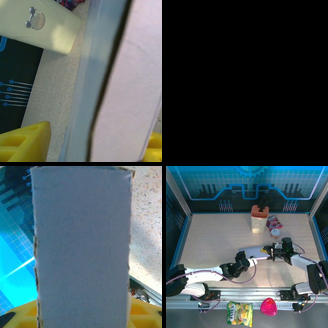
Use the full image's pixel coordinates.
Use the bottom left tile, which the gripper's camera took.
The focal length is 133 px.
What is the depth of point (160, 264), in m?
0.242
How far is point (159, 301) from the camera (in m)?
0.354
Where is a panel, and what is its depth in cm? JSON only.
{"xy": [81, 243], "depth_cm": 4.9}
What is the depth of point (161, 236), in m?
0.192
